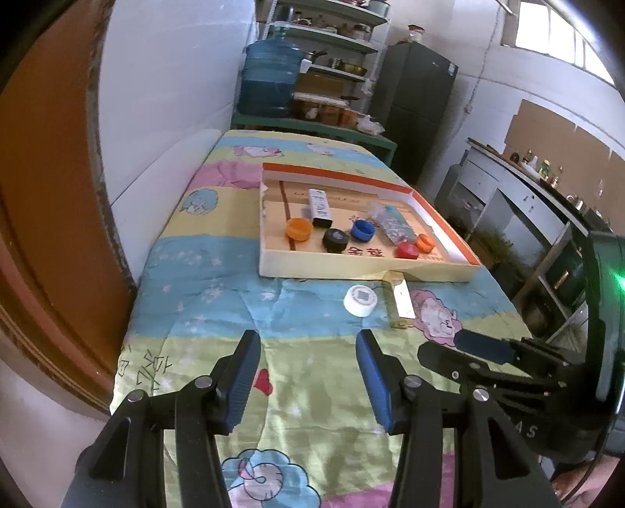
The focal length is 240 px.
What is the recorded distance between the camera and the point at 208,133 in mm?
431

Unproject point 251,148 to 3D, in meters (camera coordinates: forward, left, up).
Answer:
(0.511, 0.139, 0.301)

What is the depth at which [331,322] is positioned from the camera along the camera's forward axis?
0.655 feet

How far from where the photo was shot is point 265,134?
0.654m

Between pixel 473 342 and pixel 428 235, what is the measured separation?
0.237 m

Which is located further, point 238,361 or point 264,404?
point 264,404

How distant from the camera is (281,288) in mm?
213

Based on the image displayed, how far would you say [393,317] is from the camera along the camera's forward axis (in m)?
0.208

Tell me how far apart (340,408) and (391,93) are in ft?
7.399

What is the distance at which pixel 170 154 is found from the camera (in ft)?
0.797

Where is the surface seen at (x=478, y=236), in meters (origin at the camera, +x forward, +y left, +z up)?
(1.191, -1.031, 0.226)

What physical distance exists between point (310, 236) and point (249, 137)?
0.498m

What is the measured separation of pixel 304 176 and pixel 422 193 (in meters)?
2.239

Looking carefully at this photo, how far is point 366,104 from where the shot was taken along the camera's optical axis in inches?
68.33

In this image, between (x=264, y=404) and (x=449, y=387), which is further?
(x=449, y=387)

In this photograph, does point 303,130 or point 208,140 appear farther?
point 303,130

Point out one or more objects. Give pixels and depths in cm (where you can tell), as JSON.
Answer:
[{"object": "counter", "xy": [547, 195]}, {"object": "blue water jug", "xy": [270, 76]}, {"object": "gold bar-shaped box", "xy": [399, 300], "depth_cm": 21.4}, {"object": "white cap", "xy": [360, 300], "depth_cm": 21.0}, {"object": "shallow cardboard tray", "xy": [352, 270], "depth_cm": 23.2}]

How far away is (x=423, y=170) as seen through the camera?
213.8 cm
